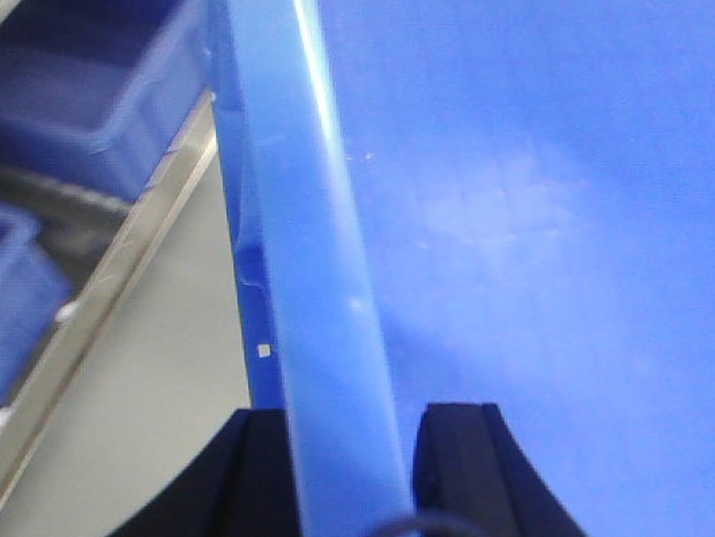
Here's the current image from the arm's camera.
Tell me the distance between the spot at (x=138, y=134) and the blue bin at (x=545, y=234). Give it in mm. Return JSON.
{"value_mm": 751}
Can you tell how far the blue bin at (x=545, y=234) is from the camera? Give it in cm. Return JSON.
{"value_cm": 28.5}
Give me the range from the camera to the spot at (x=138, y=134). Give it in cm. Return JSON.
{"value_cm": 91.1}
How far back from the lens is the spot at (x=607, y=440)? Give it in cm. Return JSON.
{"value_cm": 26.5}
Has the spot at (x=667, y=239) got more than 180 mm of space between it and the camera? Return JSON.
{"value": true}
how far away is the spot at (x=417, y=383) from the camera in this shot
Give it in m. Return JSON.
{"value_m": 0.273}
